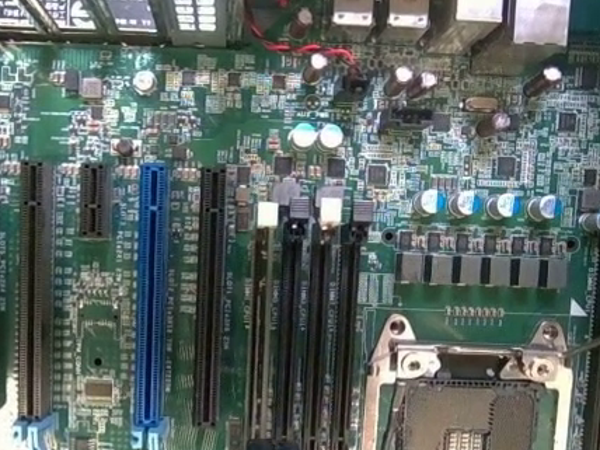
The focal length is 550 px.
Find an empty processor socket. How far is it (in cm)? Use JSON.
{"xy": [466, 445], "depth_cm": 20.0}
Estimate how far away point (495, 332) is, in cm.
19.8
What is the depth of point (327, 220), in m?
0.18
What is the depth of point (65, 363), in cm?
19.8
